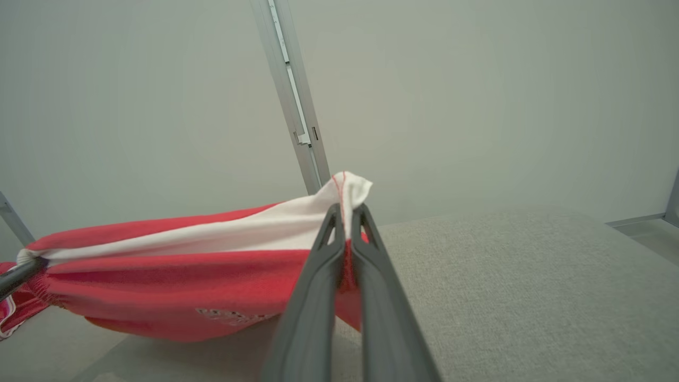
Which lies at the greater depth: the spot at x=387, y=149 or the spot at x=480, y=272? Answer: The spot at x=387, y=149 is more distant.
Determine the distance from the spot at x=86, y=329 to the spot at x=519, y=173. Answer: The distance is about 92.7 centimetres.
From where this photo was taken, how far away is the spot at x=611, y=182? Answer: Estimated at 68.5 centimetres.
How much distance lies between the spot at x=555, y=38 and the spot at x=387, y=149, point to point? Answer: Somewhere around 45.0 centimetres.
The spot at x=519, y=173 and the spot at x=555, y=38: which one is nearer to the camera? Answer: Should be the spot at x=555, y=38.
